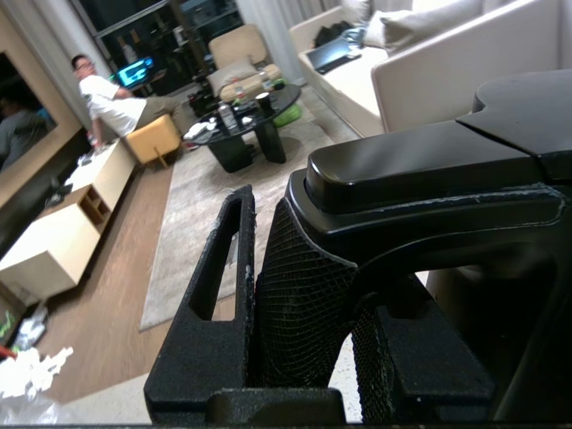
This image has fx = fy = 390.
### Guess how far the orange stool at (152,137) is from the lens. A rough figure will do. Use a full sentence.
The estimated depth of the orange stool at (152,137) from the camera is 3.4 m.

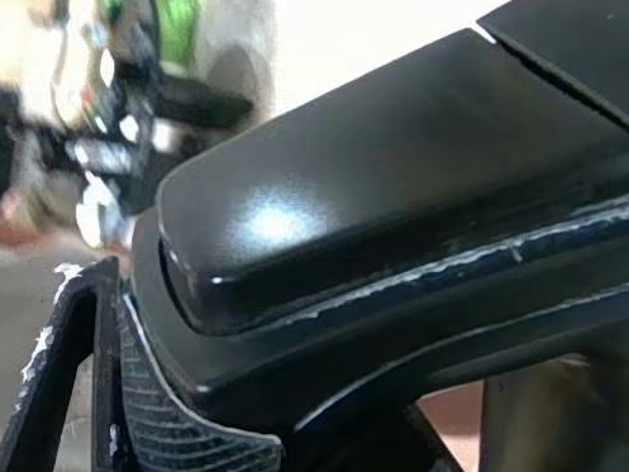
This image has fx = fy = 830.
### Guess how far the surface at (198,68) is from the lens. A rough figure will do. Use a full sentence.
The estimated depth of the surface at (198,68) from the camera is 3.3 m.

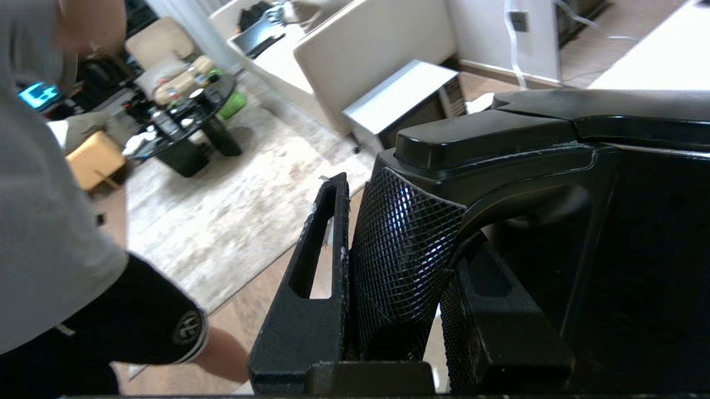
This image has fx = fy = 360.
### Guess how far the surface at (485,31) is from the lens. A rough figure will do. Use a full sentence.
The estimated depth of the surface at (485,31) from the camera is 1.7 m.

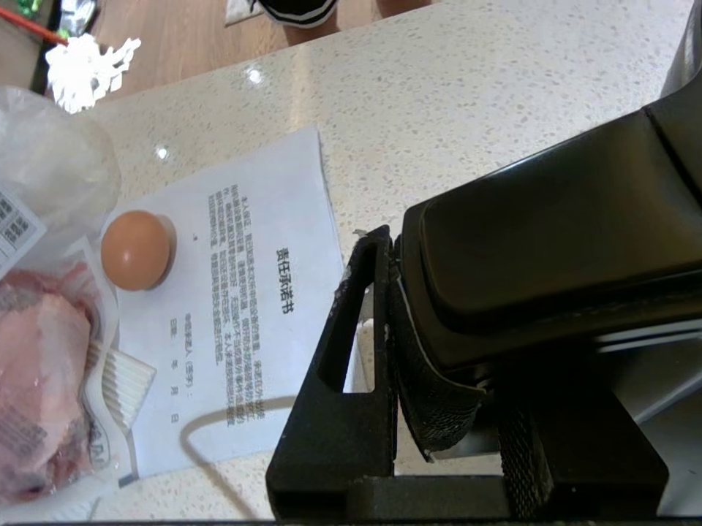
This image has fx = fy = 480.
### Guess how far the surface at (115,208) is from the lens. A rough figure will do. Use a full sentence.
The estimated depth of the surface at (115,208) from the camera is 0.4 m.

